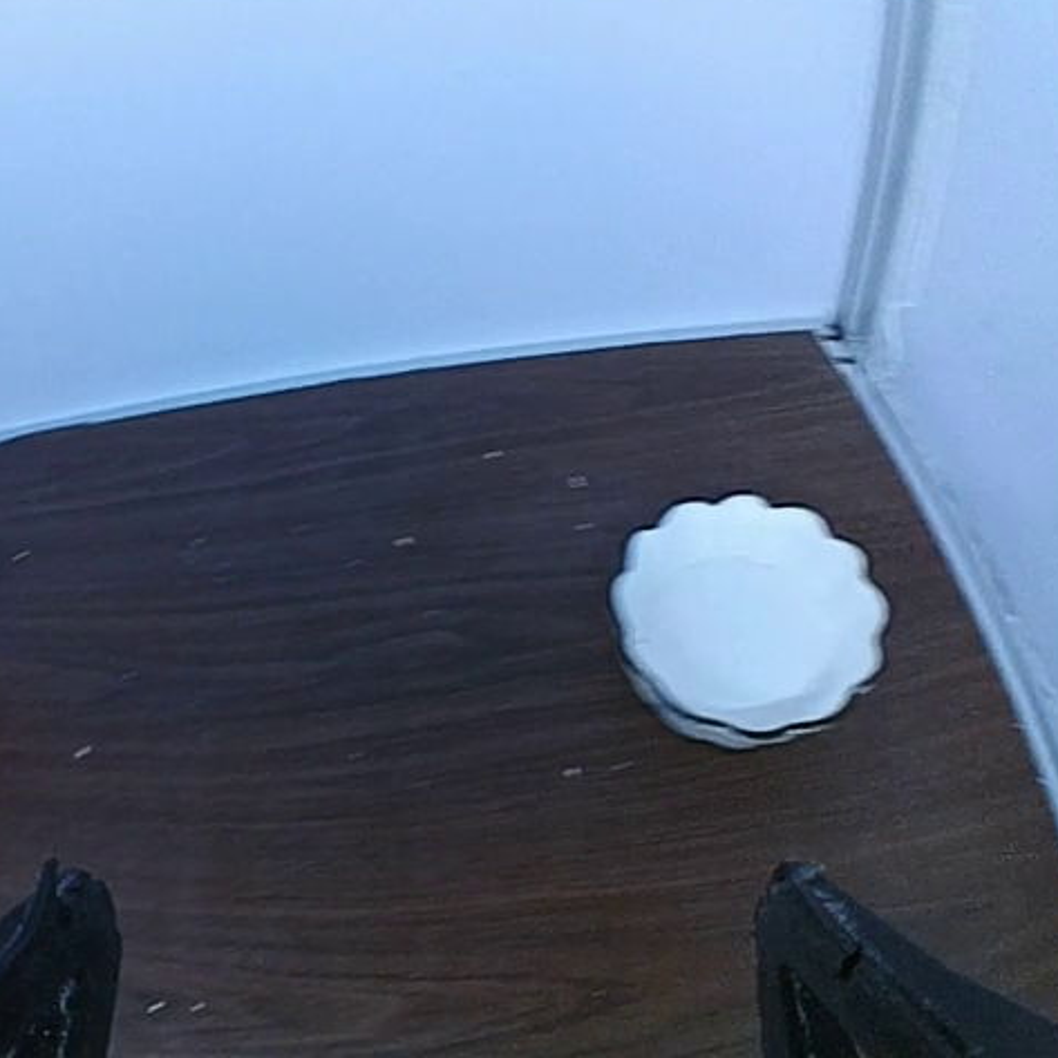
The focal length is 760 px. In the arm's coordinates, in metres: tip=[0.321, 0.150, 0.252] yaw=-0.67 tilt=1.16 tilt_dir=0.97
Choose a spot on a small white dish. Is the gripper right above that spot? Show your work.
Small white dish: pixel (750, 616)
Going straight down, the gripper lands at: (525, 1026)
Gap right in the picture ~ 0.133 m
Gap up in the picture ~ 0.187 m
Picture right, in the arm's axes = (cos(yaw), sin(yaw)) = (cos(-0.67), sin(-0.67)) = (0.784, -0.621)
Picture up, in the arm's axes = (-sin(yaw), cos(yaw)) = (0.621, 0.784)
Move = gap right * picture right + gap up * picture up = 0.133 * (0.784, -0.621) + 0.187 * (0.621, 0.784) = (0.220, 0.064) m
Goal = tip + move = (0.321, 0.150) + (0.220, 0.064) = (0.541, 0.214) m
Length of the move = sqrt(0.220**2 + 0.064**2) = 0.229 m
Lined up (within 0.02 m)? 0.229 >= 0.02, so no
